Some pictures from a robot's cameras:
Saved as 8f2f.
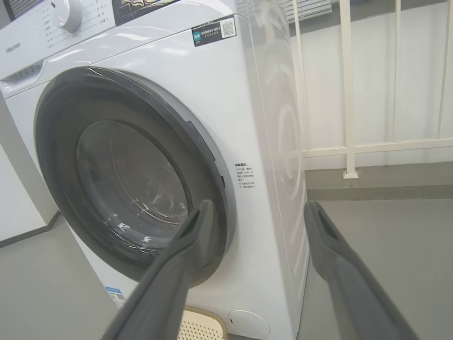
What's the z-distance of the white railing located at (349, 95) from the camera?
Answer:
109.1 cm
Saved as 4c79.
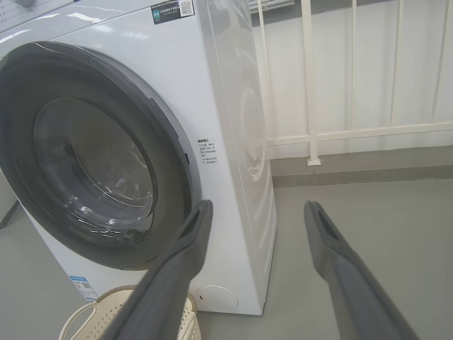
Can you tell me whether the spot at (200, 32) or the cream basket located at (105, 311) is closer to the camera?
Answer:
the spot at (200, 32)
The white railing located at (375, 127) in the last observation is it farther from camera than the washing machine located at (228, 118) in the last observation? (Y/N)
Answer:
Y
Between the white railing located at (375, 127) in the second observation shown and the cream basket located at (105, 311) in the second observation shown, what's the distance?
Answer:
142.1 cm
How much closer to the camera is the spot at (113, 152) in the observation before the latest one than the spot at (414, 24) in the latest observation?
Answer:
43.7 cm
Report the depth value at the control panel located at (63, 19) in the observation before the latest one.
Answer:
42.4 cm
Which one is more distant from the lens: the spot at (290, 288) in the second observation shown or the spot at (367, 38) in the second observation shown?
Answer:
the spot at (367, 38) in the second observation shown
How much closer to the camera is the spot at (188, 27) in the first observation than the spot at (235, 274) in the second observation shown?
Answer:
18.1 cm
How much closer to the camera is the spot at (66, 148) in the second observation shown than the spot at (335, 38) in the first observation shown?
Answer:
53.6 cm
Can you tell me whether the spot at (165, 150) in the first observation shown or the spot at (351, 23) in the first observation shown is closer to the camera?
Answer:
the spot at (165, 150) in the first observation shown
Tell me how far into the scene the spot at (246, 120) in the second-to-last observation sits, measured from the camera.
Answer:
35.8 cm
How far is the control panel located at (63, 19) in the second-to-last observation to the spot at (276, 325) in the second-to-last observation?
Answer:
73.5 cm
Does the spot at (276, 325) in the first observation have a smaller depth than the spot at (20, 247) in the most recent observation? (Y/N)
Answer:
Y
